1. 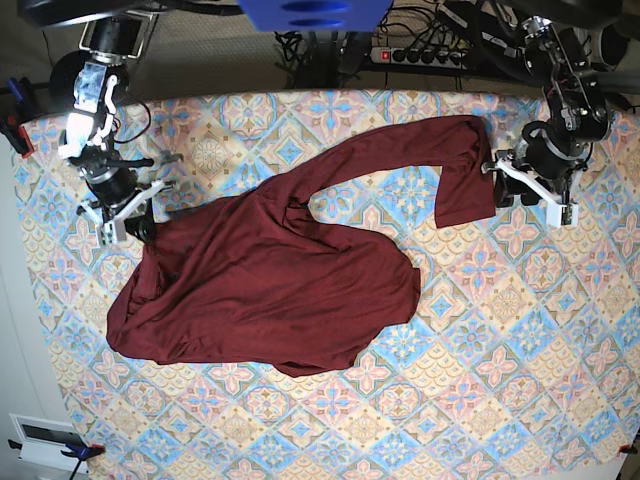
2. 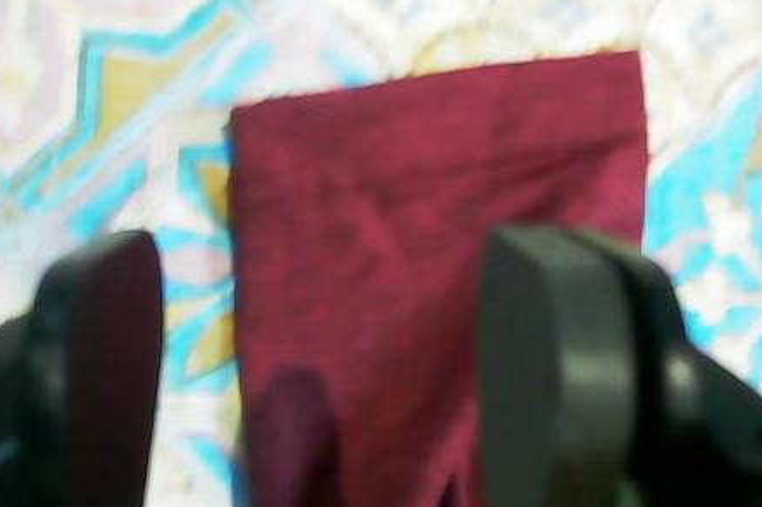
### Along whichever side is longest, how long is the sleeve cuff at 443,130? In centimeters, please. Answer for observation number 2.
It's 9.8 centimetres long.

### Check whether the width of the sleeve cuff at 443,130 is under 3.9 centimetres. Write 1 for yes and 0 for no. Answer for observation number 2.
1

